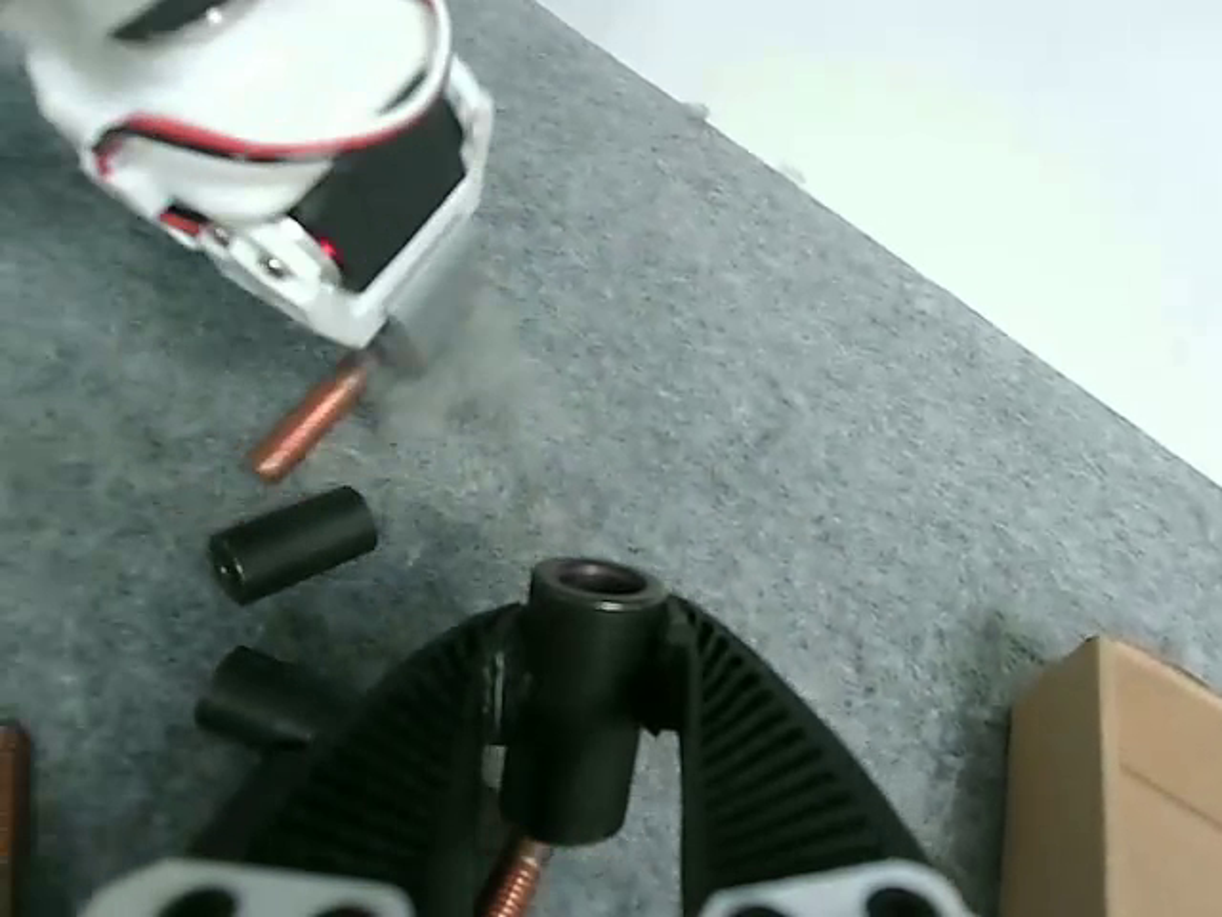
Looking at this photo, what's the depth of the copper bolt located at (329, 402)? Roughly is fine. 19 cm
What depth would a depth sensor at the camera report for the cardboard box located at (1114, 807)? Roughly is fine. 19 cm
What distance separates the dark cylindrical metal sleeve located at (270, 553) from the camera? Roughly is fine. 19 cm
